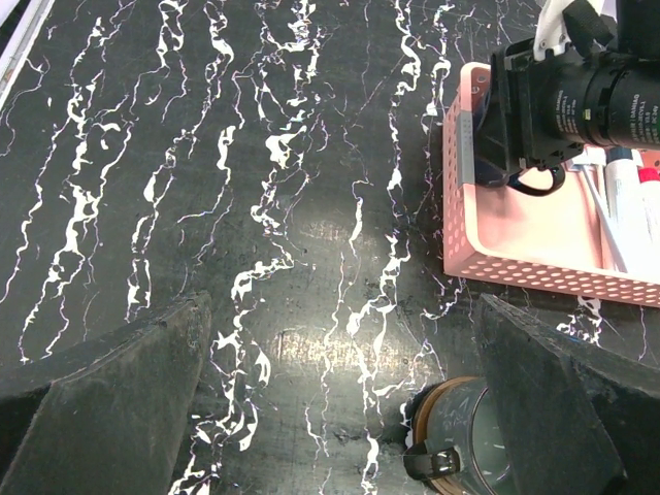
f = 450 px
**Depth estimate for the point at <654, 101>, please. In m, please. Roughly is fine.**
0.25 metres, roughly.

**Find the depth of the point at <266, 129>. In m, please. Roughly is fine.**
It's about 0.47 metres away.

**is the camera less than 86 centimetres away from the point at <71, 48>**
Yes.

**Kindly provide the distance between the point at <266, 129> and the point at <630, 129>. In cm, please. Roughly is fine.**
roughly 32 centimetres

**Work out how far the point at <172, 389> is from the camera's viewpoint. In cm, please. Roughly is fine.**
Roughly 12 centimetres from the viewpoint.

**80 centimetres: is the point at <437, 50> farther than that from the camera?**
No.

